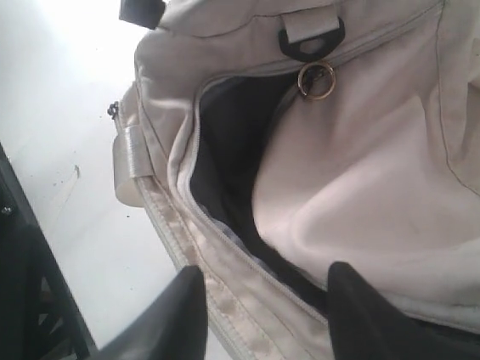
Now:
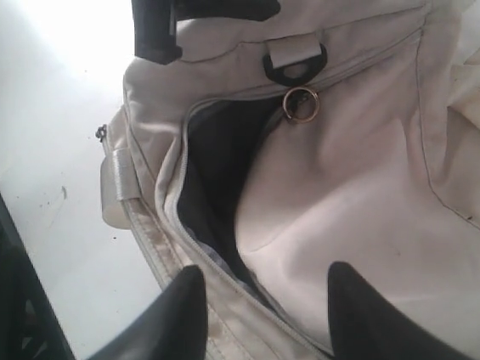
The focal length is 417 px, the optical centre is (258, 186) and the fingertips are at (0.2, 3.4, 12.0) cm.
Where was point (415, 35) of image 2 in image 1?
[437, 7]
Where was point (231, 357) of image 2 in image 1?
[245, 333]
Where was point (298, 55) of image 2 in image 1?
[315, 29]
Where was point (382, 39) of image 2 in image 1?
[402, 12]
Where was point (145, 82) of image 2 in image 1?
[156, 58]
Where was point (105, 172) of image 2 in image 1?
[118, 150]
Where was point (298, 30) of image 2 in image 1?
[315, 3]
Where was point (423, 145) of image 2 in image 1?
[442, 123]
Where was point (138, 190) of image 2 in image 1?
[150, 168]
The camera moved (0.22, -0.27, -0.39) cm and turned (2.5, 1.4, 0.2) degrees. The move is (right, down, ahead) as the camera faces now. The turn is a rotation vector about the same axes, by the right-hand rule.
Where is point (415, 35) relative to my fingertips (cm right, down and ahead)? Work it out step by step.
In image 1: (437, 7)
Lens distortion: small
Without the rotation = (437, 7) rotated by (-2.5, -1.4, -0.2) degrees = (421, 29)
Disparity in x = 421 − 415 = 6 px, too small to triangulate
Depth by eye ≈ 29.1 cm
Right of the camera = (x − centre x) × depth ÷ focal length = (415 − 258) × 29.1 ÷ 417 = 11.0 cm
Down from the camera = (y − centre y) × depth ÷ focal length = (35 − 186) × 29.1 ÷ 417 = -10.5 cm
Offset = (right, down, depth) − fingertips = (11.0, -10.5, 29.1) − (0.2, 3.4, 12.0) = (10.8, -13.9, 17.1) cm
Would the fingertips close on that exact spot? no
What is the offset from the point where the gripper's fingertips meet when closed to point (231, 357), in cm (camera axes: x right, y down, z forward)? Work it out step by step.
In image 1: (245, 333)
Lens distortion: small
Without the rotation = (245, 333) rotated by (-2.5, -1.4, -0.2) degrees = (235, 354)
Disparity in x = 235 − 231 = 4 px, too small to triangulate
Depth by eye ≈ 22.4 cm
Right of the camera = (x − centre x) × depth ÷ focal length = (231 − 258) × 22.4 ÷ 417 = -1.5 cm
Down from the camera = (y − centre y) × depth ÷ focal length = (357 − 186) × 22.4 ÷ 417 = 9.2 cm
Offset = (right, down, depth) − fingertips = (-1.5, 9.2, 22.4) − (0.2, 3.4, 12.0) = (-1.7, 5.8, 10.4) cm
Would the fingertips close on that exact spot? no
